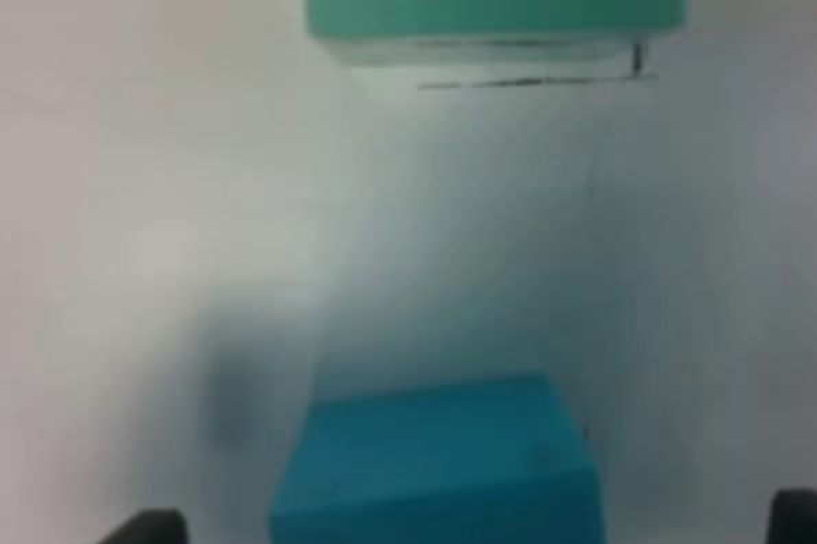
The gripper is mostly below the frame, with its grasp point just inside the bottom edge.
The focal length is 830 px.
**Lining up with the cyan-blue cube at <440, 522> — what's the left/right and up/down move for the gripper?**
0.3 centimeters to the left / 1.3 centimeters up

